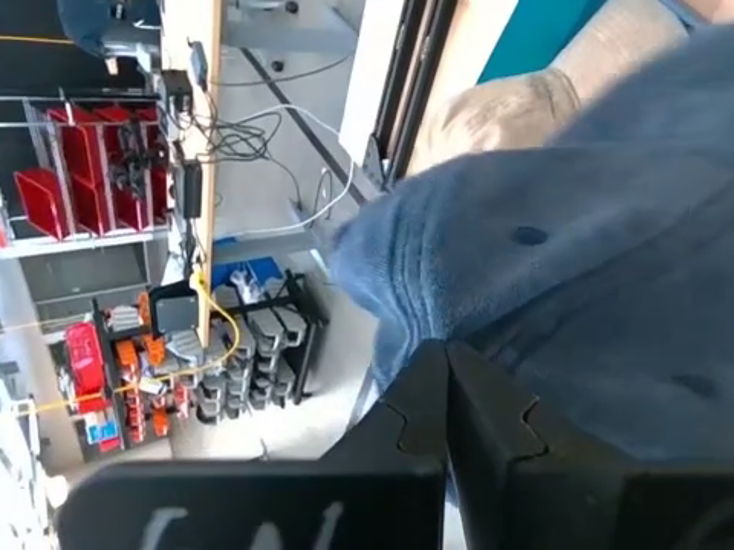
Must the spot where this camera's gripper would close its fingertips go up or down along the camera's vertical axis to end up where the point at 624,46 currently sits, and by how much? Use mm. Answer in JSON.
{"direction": "up", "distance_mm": 176}

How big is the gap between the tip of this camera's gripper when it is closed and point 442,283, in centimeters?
1.9

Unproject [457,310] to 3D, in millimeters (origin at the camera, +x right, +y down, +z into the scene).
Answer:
(21, 8, 111)

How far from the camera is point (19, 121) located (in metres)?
4.604

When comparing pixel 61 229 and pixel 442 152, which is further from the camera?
pixel 61 229

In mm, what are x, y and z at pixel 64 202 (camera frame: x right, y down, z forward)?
(-2938, -710, 5007)

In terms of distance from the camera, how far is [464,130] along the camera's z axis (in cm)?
38.0

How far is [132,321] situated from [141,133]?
1.055m

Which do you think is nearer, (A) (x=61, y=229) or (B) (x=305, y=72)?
(B) (x=305, y=72)

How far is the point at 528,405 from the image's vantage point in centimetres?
7.1

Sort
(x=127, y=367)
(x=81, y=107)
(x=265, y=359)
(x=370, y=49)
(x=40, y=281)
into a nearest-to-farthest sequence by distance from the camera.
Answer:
(x=370, y=49)
(x=127, y=367)
(x=265, y=359)
(x=81, y=107)
(x=40, y=281)

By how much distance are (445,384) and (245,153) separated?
7.042 feet

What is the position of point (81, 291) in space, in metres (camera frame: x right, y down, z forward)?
(-3.179, 0.180, 5.723)

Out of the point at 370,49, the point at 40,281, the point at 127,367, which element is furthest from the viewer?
the point at 40,281

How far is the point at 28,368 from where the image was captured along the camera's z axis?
5434 millimetres

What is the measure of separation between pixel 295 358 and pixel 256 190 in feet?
4.432

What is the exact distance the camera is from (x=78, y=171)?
4.901 metres

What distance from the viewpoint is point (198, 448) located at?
584.5cm

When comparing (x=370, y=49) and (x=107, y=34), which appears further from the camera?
(x=107, y=34)

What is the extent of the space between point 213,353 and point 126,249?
11.205ft

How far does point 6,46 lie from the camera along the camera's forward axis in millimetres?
4301

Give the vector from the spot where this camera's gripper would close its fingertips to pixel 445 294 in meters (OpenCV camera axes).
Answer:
(0.001, -0.016, 0.005)

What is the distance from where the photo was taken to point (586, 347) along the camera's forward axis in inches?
4.65

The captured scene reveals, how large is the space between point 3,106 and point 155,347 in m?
3.219

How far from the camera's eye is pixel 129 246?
18.733 ft

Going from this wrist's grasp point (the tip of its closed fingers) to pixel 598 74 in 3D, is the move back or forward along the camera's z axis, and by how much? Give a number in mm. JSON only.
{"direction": "forward", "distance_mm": 225}

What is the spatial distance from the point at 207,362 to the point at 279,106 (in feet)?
5.645
